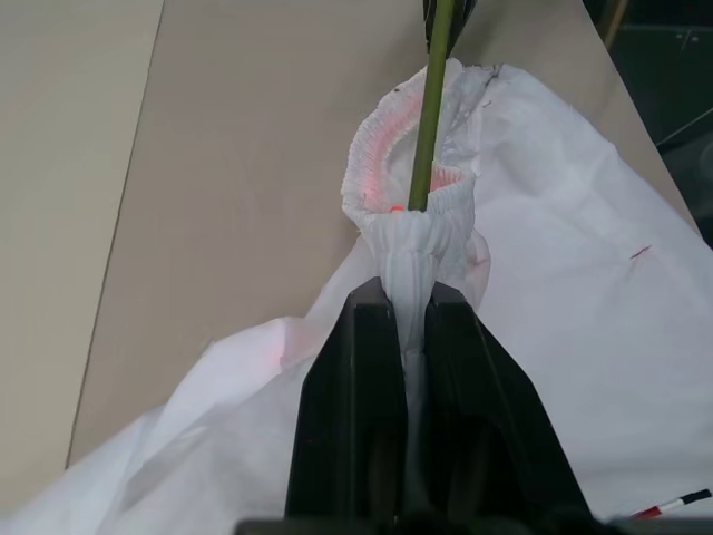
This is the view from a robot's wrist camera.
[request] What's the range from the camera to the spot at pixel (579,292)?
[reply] About 23.4 centimeters.
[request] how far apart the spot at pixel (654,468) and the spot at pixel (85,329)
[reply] About 32.2 centimeters.
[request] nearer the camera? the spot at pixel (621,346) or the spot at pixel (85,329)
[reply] The spot at pixel (621,346).
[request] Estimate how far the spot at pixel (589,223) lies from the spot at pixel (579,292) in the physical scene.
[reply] About 4.4 centimeters.
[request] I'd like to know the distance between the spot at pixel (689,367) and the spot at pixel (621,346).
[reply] About 3.0 centimeters.
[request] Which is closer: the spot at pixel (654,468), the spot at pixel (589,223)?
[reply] The spot at pixel (654,468).
